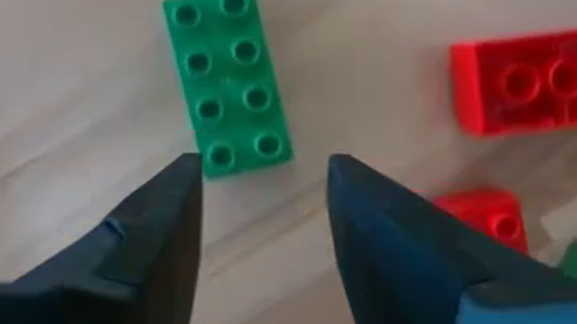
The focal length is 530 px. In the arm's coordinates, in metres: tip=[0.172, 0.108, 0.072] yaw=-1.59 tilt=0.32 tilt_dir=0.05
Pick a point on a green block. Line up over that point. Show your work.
Green block: pixel (224, 64)
Going straight down, the gripper lands at: (262, 140)
Offset right in the image: about -0.012 m
Offset up in the image: about 0.025 m
Image right, in the arm's axes = (cos(yaw), sin(yaw)) = (cos(-1.59), sin(-1.59)) = (-0.019, -1.000)
Image up, in the arm's axes = (-sin(yaw), cos(yaw)) = (1.000, -0.019)
Move = offset right * image right + offset up * image up = -0.012 * (-0.019, -1.000) + 0.025 * (1.000, -0.019) = (0.025, 0.012) m
Target = tip + move = (0.172, 0.108) + (0.025, 0.012) = (0.197, 0.120) m
Distance to move = sqrt(0.025^2 + 0.012^2) = 0.028 m
Lined up already (within 0.02 m)? 0.028 >= 0.02, so no
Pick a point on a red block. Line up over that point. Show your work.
Red block: pixel (538, 83)
Going straight down, the gripper lands at: (262, 140)
Offset right in the image: about 0.091 m
Offset up in the image: about 0.018 m
Image right, in the arm's axes = (cos(yaw), sin(yaw)) = (cos(-1.59), sin(-1.59)) = (-0.019, -1.000)
Image up, in the arm's axes = (-sin(yaw), cos(yaw)) = (1.000, -0.019)
Move = offset right * image right + offset up * image up = 0.091 * (-0.019, -1.000) + 0.018 * (1.000, -0.019) = (0.016, -0.091) m
Target = tip + move = (0.172, 0.108) + (0.016, -0.091) = (0.188, 0.017) m
Distance to move = sqrt(0.016^2 + (-0.091)^2) = 0.092 m
Lined up already (within 0.02 m)? 0.092 >= 0.02, so no
